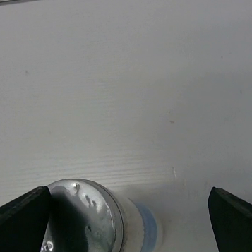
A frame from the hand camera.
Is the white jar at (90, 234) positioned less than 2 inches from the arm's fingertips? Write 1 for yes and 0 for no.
1
